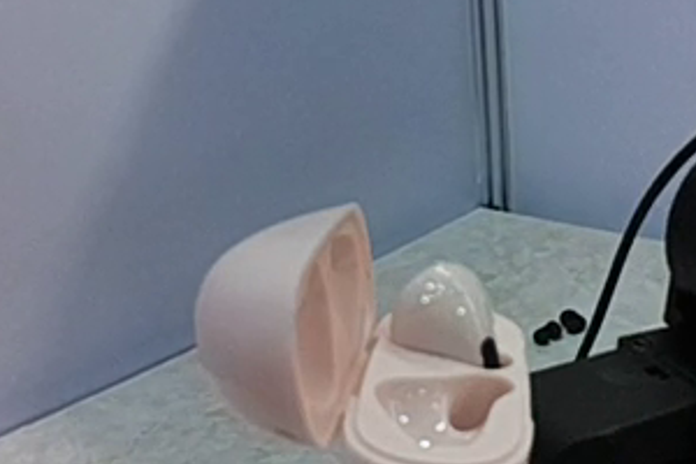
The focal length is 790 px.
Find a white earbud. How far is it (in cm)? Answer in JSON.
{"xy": [441, 312], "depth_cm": 9.4}
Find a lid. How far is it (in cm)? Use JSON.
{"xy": [286, 305], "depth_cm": 7.9}
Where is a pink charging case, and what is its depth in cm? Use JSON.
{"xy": [425, 428], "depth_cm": 7.9}
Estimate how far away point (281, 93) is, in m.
0.797
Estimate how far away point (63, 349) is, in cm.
62.7
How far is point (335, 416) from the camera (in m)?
0.083
